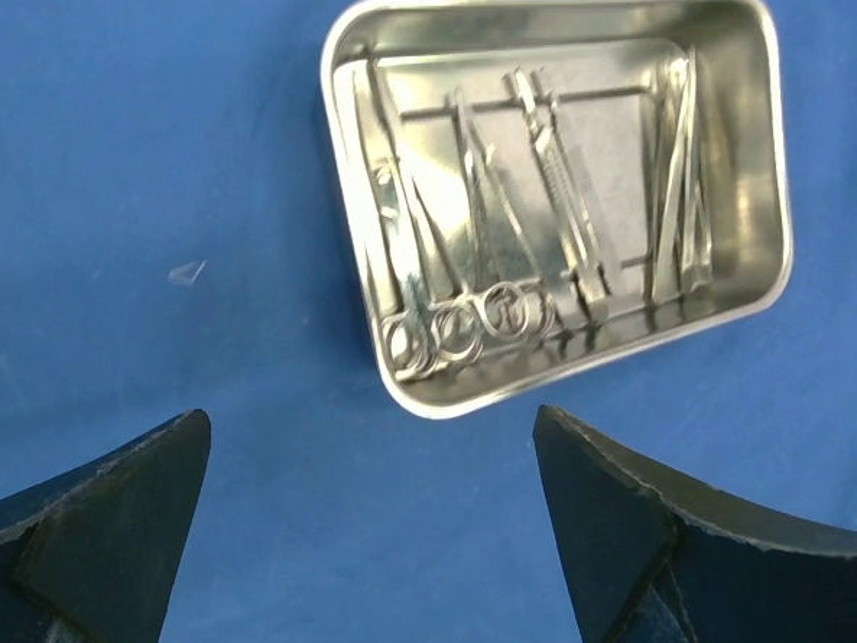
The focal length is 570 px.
[INFO] the blue cloth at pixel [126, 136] side relative to gripper (left/right): left
